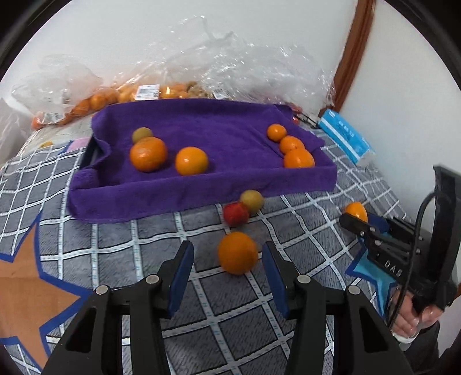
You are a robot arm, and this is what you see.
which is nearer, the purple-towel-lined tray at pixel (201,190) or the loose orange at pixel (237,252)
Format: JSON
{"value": "loose orange"}
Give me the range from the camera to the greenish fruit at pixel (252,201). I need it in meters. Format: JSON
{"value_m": 0.173}
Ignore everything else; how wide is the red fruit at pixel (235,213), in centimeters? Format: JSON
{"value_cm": 2.4}
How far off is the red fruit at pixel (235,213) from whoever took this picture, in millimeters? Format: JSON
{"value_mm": 158}
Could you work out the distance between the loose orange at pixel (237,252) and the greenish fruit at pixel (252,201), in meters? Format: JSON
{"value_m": 0.064}
